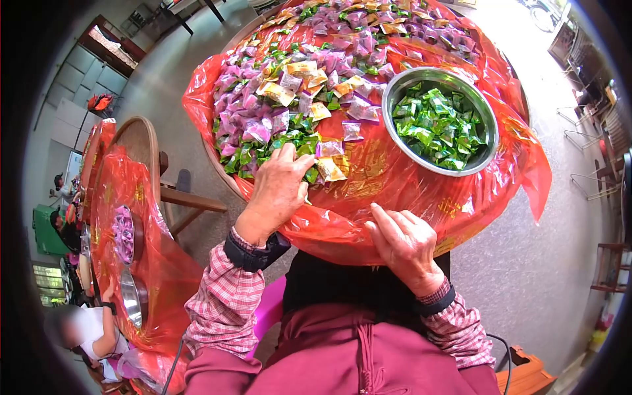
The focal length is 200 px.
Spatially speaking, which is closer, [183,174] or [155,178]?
[155,178]

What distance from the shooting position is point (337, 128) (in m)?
0.365

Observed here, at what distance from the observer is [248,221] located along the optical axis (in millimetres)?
234

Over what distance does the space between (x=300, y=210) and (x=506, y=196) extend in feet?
1.173

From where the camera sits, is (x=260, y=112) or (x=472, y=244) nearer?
(x=260, y=112)

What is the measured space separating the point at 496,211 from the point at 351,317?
31.3cm

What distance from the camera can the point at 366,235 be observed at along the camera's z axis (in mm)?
273

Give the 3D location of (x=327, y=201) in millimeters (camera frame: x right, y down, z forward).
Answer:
(-7, 3, 339)

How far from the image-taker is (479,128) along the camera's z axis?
0.940ft

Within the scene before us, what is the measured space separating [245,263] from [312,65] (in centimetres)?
36.9

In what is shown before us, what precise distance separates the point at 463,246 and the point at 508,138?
72.4cm

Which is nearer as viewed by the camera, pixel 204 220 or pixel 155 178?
pixel 155 178

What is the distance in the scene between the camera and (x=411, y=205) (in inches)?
12.34

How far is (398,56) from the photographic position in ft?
1.211

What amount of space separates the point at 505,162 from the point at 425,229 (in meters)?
0.236

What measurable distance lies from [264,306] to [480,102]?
63.0 cm

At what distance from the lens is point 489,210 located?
0.848ft

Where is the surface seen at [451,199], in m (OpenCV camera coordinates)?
(0.192, 0.000, 0.281)

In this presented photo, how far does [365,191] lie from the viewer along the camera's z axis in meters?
0.321

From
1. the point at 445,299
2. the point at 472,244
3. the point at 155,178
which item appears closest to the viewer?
the point at 445,299

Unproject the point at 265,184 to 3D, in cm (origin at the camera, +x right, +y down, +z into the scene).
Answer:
(-8.5, -1.9, 25.5)

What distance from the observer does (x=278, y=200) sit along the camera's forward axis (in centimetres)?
24.5

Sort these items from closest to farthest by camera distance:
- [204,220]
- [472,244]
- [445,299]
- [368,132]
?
[445,299] → [368,132] → [472,244] → [204,220]
